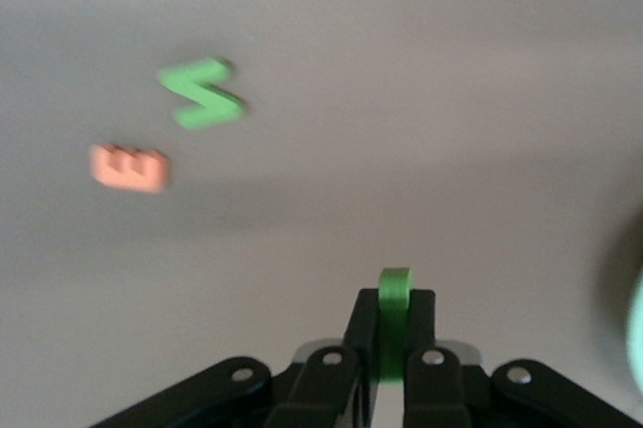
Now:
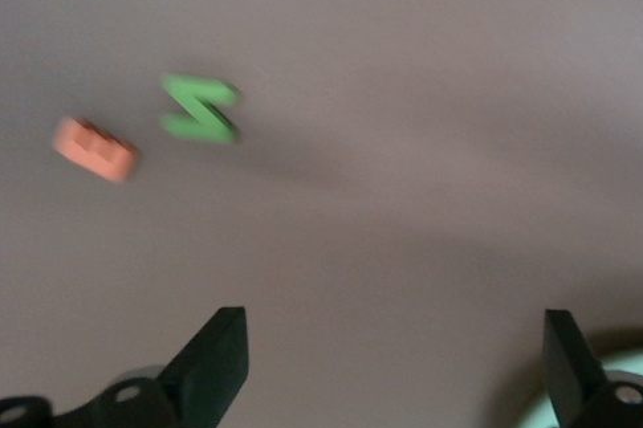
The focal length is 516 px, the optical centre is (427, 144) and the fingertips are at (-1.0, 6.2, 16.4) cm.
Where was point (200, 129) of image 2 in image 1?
[211, 113]
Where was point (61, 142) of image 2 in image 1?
[98, 171]
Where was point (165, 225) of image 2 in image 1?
[219, 218]
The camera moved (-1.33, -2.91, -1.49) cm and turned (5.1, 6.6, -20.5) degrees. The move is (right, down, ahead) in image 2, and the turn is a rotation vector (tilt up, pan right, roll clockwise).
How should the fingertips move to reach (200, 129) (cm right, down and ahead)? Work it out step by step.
In image 1: (211, 113)
Lens distortion: small
With the camera's turn undone = (211, 113) rotated by (-5.1, -6.6, 20.5) degrees = (159, 70)
Parallax in y = 70 − 129 = -59 px
Pixels from centre = 70 − 144 = -74 px
Depth = (focal length × move down − pixels from centre × move ahead) / parallax = (516 × (-2.91) − (-74) × (-1.49)) / (-59) = (-1501.56 − 110.26) / (-59) = -1611.82 / (-59) = 27.3 cm
Right of the camera = (x − centre x) × depth / focal length = (200 − 427) × 27.3 / 516 = -12.0 cm
Down from the camera = (y − centre y) × depth / focal length = (129 − 144) × 27.3 / 516 = -0.8 cm
From the fingertips = (right, down, depth) − fingertips = (-12.0, -0.8, 27.3) − (-1.0, 6.2, 16.4) = (-11.0, -7.0, 10.9) cm
Would closing now pinch that exact spot? no
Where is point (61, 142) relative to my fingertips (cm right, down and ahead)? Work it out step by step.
In image 1: (98, 171)
Lens distortion: small
With the camera's turn undone = (98, 171) rotated by (-5.1, -6.6, 20.5) degrees = (13, 82)
Parallax in y = 82 − 142 = -60 px
Pixels from centre = 82 − 144 = -62 px
Depth = (focal length × move down − pixels from centre × move ahead) / parallax = (516 × (-2.91) − (-62) × (-1.49)) / (-60) = (-1501.56 − 92.38) / (-60) = -1593.94 / (-60) = 26.6 cm
Right of the camera ≈ -19.1 cm
Down from the camera ≈ -0.1 cm
From the fingertips = (right, down, depth) − fingertips = (-19.1, -0.1, 26.6) − (-1.0, 6.2, 16.4) = (-18.1, -6.3, 10.2) cm
Would closing now pinch that exact spot? no
